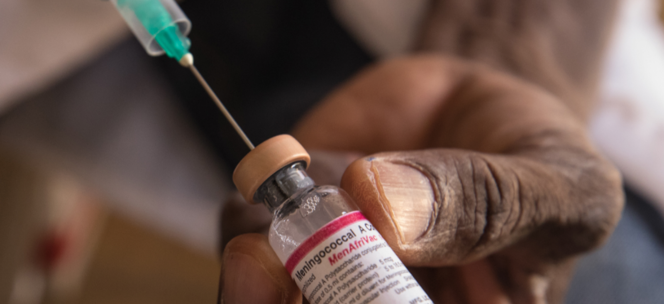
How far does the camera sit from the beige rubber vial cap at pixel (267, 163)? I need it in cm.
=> 8.1 cm
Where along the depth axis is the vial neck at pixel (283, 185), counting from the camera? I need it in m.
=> 0.085 m
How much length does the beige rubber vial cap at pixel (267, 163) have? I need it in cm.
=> 1.3 cm
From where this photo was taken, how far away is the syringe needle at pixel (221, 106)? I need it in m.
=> 0.090 m
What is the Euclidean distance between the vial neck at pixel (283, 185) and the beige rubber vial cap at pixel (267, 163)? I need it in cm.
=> 0.6 cm
